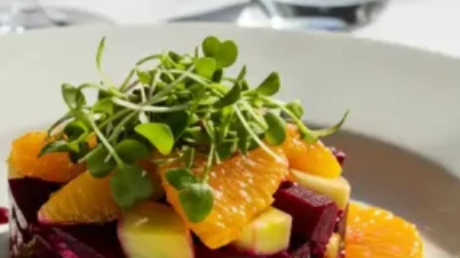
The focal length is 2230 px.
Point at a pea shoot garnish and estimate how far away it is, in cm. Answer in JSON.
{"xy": [173, 124], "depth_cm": 62.8}
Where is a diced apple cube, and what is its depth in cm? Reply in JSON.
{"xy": [154, 236], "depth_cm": 60.6}
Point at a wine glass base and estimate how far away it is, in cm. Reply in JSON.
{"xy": [12, 23], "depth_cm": 84.8}
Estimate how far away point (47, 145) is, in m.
0.642
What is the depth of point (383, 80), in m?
0.742
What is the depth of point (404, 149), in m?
0.718
